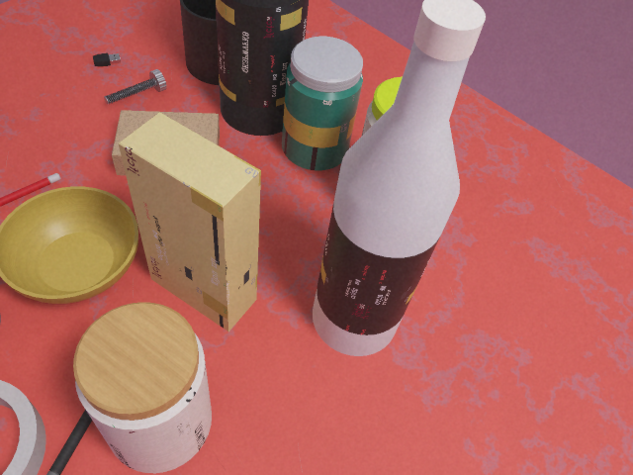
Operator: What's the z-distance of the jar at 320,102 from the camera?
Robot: 20.8 inches
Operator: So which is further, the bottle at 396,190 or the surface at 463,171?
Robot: the surface at 463,171
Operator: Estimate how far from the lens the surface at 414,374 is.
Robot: 19.1 inches
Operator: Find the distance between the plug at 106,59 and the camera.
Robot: 26.3 inches
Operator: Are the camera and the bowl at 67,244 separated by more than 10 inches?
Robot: yes
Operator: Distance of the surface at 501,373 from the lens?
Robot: 19.5 inches
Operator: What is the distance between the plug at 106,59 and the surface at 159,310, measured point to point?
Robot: 16.6 inches
